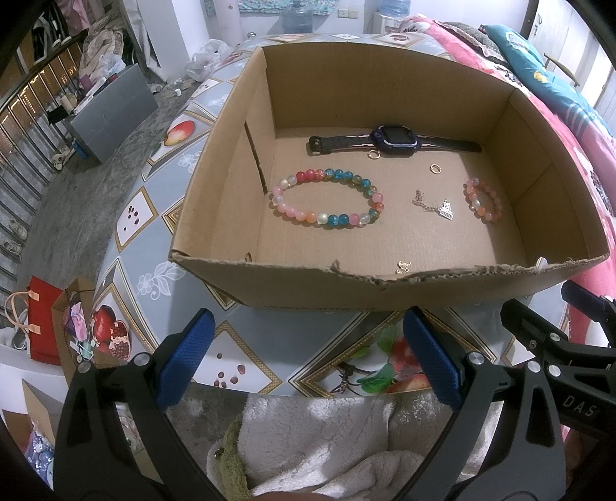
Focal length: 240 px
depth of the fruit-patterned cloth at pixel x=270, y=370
The camera is separated from the fruit-patterned cloth at pixel x=270, y=370 by 16.1 cm.
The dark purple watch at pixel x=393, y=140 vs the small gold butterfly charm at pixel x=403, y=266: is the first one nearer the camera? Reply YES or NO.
NO.
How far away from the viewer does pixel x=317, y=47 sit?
The camera sees pixel x=317, y=47 at a depth of 16.7 cm.
